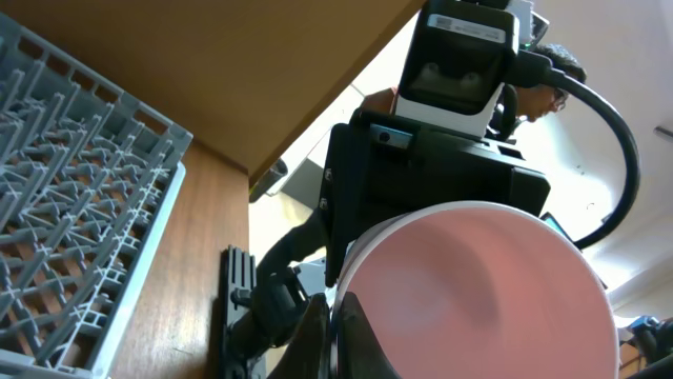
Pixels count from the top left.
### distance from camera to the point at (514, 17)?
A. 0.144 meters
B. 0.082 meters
A

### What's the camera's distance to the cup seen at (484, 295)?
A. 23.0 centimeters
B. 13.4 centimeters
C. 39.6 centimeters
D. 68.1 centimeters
B

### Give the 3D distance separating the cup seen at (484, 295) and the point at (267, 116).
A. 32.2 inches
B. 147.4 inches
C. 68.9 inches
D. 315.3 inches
A

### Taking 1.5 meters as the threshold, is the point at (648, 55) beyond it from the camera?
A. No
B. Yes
B

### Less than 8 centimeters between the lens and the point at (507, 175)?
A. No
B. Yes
A

